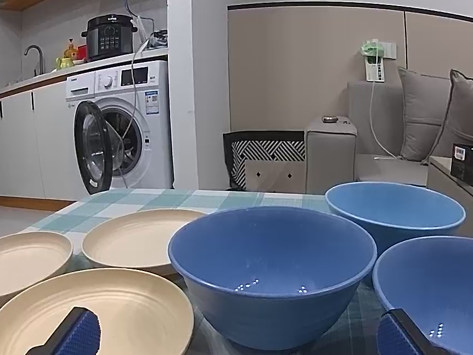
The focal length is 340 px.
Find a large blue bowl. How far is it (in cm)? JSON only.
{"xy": [272, 277], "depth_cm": 33.0}
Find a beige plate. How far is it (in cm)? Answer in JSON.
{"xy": [145, 317], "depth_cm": 29.9}
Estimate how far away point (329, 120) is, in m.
1.268
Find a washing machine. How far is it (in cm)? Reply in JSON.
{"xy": [120, 104], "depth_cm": 149.8}
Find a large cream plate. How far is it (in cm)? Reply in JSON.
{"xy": [133, 240], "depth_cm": 47.5}
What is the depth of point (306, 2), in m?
1.612
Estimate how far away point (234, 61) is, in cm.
185.5
